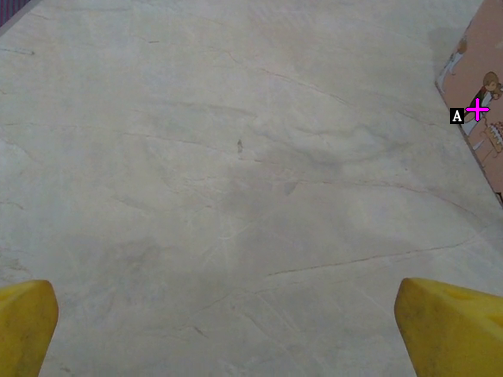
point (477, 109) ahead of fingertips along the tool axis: 127 mm.
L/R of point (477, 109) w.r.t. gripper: Right.
